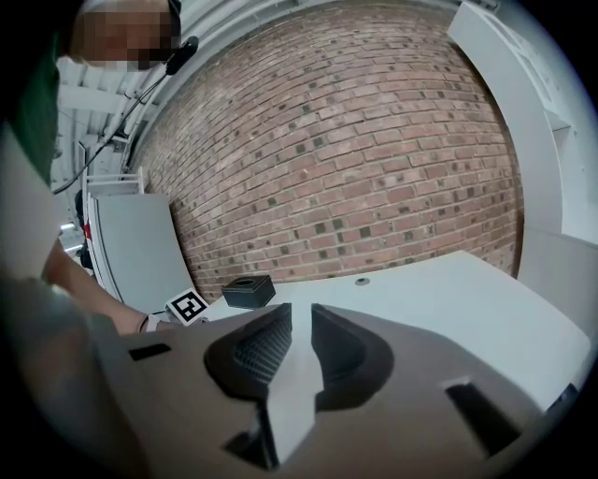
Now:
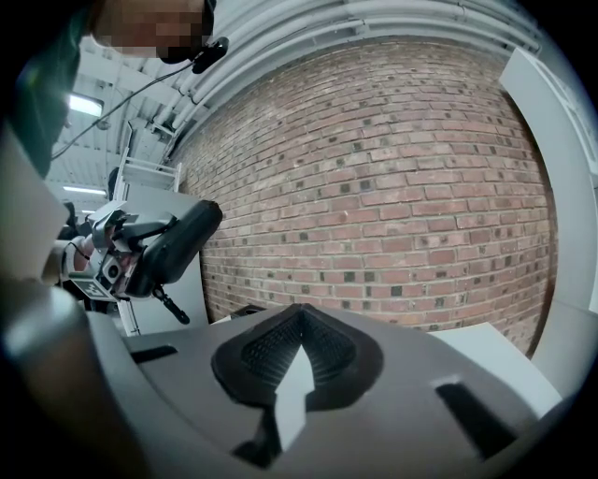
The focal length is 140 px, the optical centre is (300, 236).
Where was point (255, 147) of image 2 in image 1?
[210, 130]
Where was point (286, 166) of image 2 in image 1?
[243, 141]
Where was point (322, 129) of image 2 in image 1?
[271, 99]
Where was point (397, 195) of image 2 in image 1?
[349, 146]
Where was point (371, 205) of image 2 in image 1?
[326, 159]
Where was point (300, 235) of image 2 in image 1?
[268, 201]
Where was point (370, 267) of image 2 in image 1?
[336, 215]
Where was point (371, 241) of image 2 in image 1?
[332, 192]
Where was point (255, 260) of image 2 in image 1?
[233, 237]
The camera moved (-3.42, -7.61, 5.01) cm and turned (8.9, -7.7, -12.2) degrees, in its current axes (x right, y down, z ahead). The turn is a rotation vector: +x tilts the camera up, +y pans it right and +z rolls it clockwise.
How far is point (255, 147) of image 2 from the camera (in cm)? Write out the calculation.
Same point in image 1: (210, 130)
Lens distortion: too large to triangulate
Depth by eye ~ 75.7 cm
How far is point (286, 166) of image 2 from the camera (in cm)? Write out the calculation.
Same point in image 1: (243, 141)
Lens distortion: too large to triangulate
Depth by eye ~ 65.8 cm
